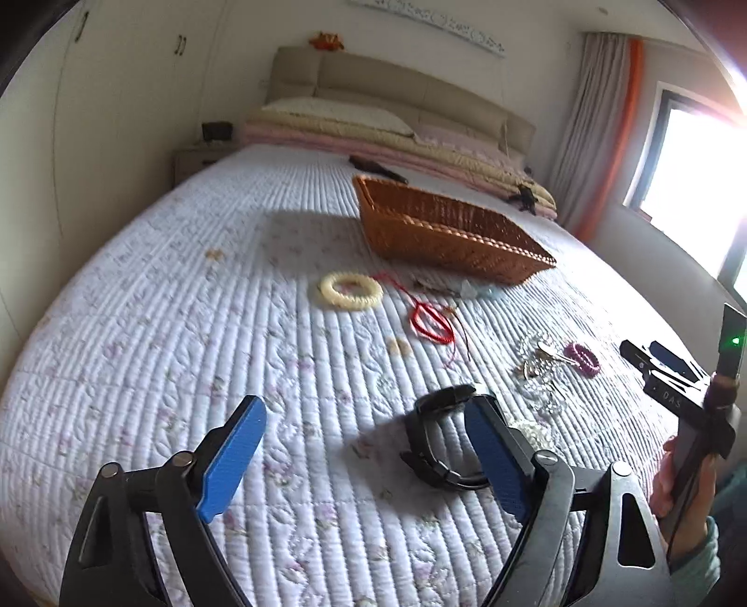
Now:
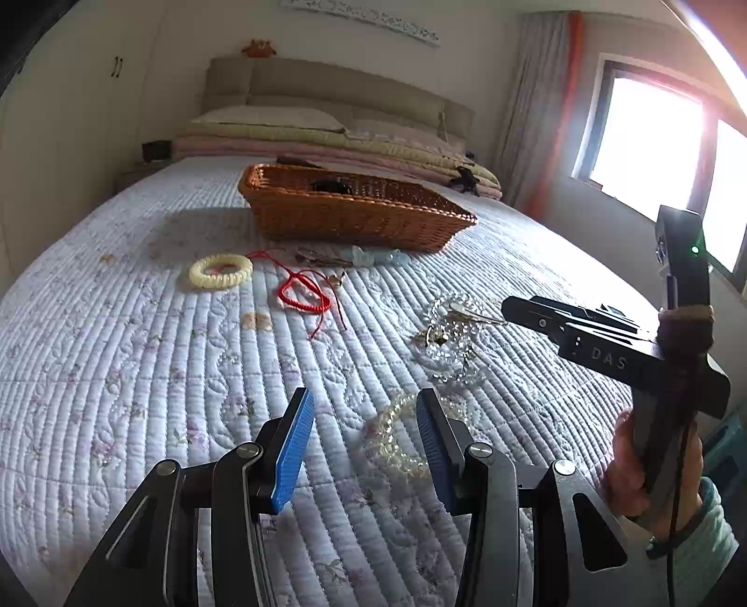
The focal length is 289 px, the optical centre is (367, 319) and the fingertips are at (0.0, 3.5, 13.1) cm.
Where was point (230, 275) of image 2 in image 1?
[367, 298]
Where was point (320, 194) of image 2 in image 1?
[441, 227]
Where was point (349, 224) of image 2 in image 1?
[456, 255]
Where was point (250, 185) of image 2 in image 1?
[374, 207]
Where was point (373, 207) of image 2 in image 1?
[481, 245]
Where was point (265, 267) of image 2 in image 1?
[389, 290]
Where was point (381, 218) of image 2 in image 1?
[482, 253]
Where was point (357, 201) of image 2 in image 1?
[470, 239]
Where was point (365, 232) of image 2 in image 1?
[465, 263]
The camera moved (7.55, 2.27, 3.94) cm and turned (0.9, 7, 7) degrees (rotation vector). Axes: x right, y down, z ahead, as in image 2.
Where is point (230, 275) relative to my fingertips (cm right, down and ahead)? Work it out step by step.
In image 1: (367, 298)
Lens distortion: too large to triangulate
Depth by eye ≈ 20.7 cm
Right of the camera ≈ -10.8 cm
Down from the camera ≈ -3.4 cm
From the fingertips = (right, down, depth) − fingertips = (-10.8, -3.4, 20.7) − (0.0, 3.5, 13.1) = (-10.8, -6.9, 7.6) cm
If I closed now, would that point be between the fingertips? no
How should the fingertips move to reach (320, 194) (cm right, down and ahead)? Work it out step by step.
In image 1: (441, 227)
Lens distortion: too large to triangulate
Depth by eye ≈ 26.0 cm
Right of the camera ≈ -4.5 cm
Down from the camera ≈ -12.2 cm
From the fingertips = (right, down, depth) − fingertips = (-4.5, -12.2, 26.0) − (0.0, 3.5, 13.1) = (-4.5, -15.7, 12.9) cm
If I closed now, would that point be between the fingertips? no
